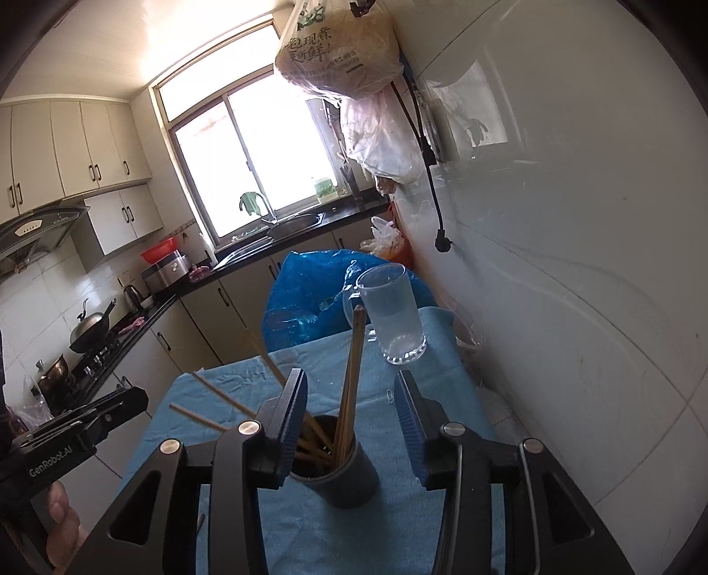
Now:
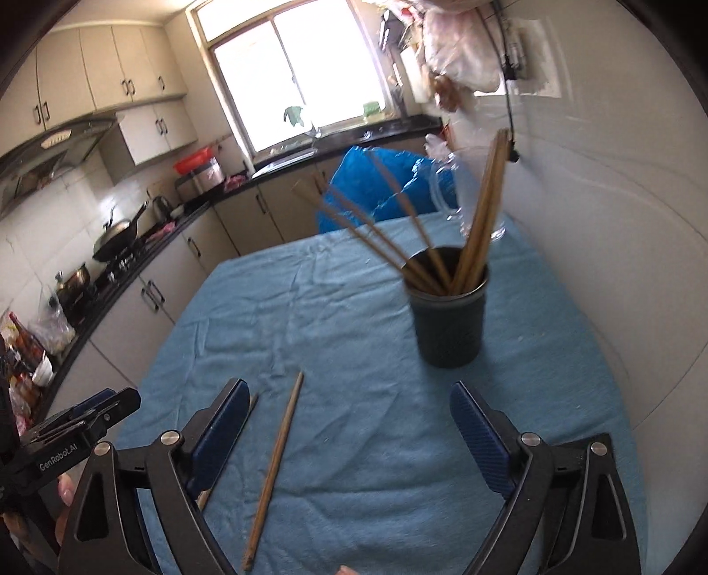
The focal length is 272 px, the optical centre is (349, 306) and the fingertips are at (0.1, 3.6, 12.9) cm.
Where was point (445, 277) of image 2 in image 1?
[327, 442]
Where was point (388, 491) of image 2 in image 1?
out of view
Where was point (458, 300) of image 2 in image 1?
[334, 474]
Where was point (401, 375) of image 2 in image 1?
[306, 512]
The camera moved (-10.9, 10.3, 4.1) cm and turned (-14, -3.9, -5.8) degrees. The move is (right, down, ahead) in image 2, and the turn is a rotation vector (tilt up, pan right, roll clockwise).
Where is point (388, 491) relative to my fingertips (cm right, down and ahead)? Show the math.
Same point in image 1: out of view, so can't triangulate
Depth by eye ~ 18.9 cm
Right of the camera ~ 3.3 cm
Down from the camera ~ 15.6 cm
Offset = (right, down, depth) - fingertips = (3.3, 15.6, 18.9) - (0.1, 3.6, 12.9) = (3.2, 12.0, 6.0) cm
Would closing now pinch that exact spot? no
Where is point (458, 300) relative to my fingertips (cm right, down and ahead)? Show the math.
Same point in image 1: (334, 474)
Lens distortion: too large to triangulate
Depth by eye ~ 19.9 cm
Right of the camera ~ 8.5 cm
Down from the camera ~ -0.5 cm
Offset = (right, down, depth) - fingertips = (8.5, -0.5, 19.9) - (0.1, 3.6, 12.9) = (8.4, -4.1, 7.0) cm
Would closing now pinch that exact spot? no
